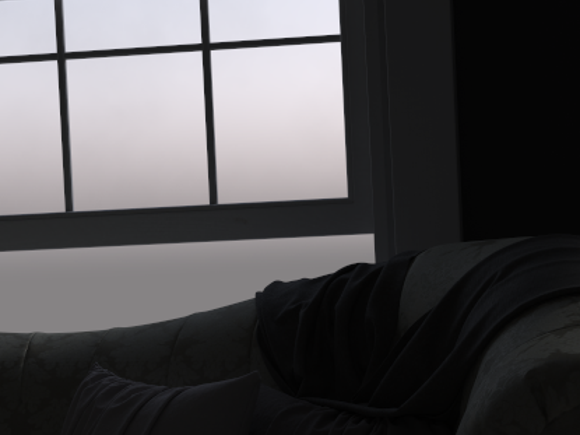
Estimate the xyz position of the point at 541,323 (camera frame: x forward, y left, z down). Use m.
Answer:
(2.05, -0.42, 0.18)

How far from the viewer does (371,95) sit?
343cm

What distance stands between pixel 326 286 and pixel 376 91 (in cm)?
77

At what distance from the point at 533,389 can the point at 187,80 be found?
204 centimetres

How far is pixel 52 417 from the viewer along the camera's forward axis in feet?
9.72

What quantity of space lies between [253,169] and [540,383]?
189cm

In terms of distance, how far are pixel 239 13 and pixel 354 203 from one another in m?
0.64

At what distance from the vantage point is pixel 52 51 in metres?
3.70

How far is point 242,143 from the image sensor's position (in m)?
3.58

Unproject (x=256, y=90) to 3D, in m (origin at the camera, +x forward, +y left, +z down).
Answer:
(3.58, 0.09, -0.36)

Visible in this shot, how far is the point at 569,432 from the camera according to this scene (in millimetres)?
1769

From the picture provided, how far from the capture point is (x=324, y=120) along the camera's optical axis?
3.54m

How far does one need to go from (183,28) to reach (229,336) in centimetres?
108

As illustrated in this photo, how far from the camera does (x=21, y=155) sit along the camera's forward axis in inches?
146

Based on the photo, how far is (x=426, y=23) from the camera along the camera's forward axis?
3.38m

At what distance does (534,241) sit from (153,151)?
1493 mm

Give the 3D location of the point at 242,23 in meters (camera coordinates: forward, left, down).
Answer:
(3.59, 0.13, -0.55)

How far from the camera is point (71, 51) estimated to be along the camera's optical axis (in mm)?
3691
